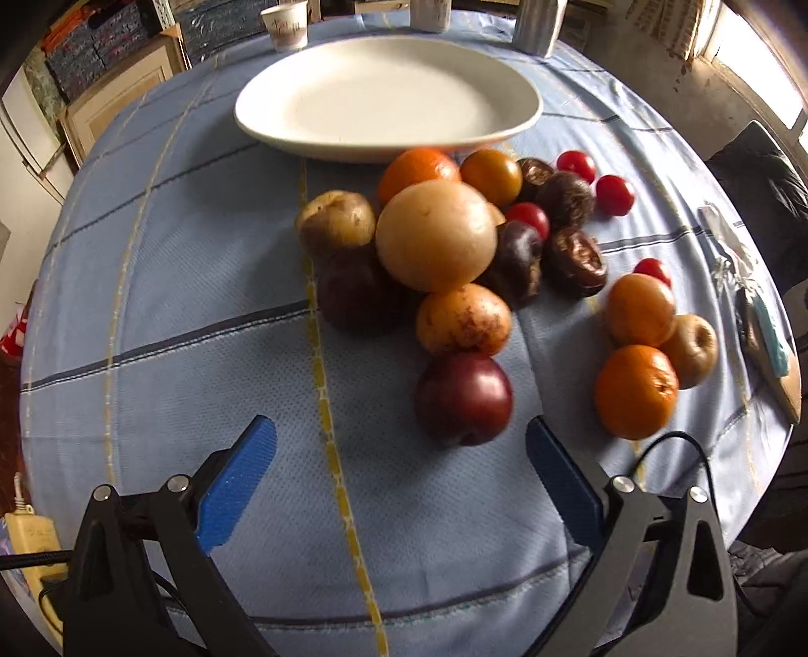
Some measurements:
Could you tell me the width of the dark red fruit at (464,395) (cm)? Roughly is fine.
Approx. 4 centimetres.
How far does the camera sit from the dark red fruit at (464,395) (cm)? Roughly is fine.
Approx. 11 centimetres.
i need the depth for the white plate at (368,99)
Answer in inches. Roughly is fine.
Approx. 8 inches.
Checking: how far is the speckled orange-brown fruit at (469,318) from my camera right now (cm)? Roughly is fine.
Approx. 12 centimetres.
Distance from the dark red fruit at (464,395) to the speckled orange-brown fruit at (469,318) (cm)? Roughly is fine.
Approx. 3 centimetres.
